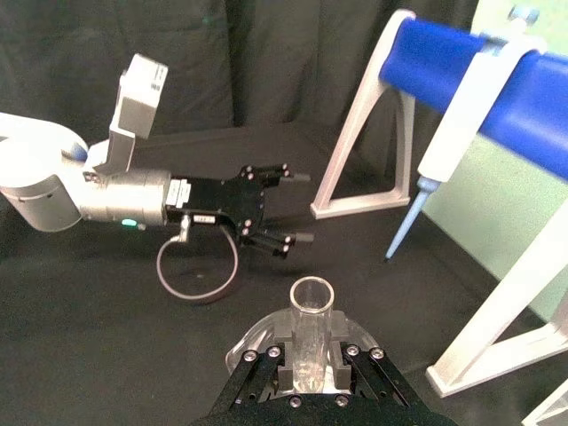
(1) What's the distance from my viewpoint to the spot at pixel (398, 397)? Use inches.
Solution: ~5.1 inches
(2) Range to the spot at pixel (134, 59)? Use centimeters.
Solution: ~23.8 centimeters
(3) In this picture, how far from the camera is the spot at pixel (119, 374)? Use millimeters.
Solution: ~320 millimeters
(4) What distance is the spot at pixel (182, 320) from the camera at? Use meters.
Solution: ~0.370 meters
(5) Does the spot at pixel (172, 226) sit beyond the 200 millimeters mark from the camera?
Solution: yes
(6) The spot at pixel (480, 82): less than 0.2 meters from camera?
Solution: no
